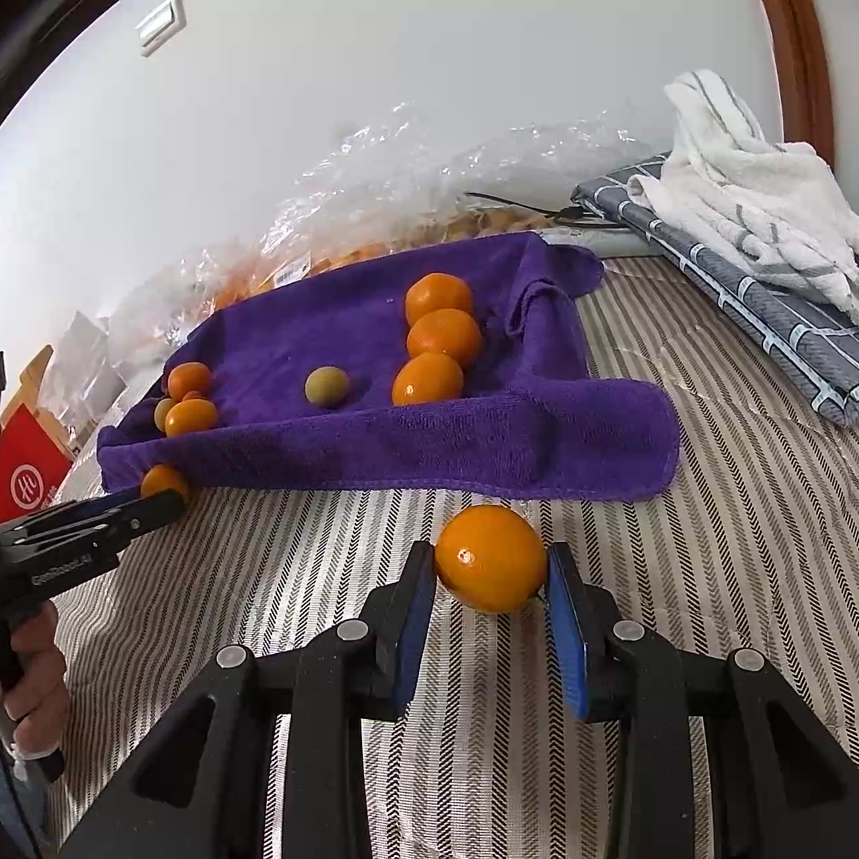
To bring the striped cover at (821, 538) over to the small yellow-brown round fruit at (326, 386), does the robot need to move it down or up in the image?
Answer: up
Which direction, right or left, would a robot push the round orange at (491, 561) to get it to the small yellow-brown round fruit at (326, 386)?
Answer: left
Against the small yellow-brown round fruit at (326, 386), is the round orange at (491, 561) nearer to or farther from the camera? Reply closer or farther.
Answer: closer
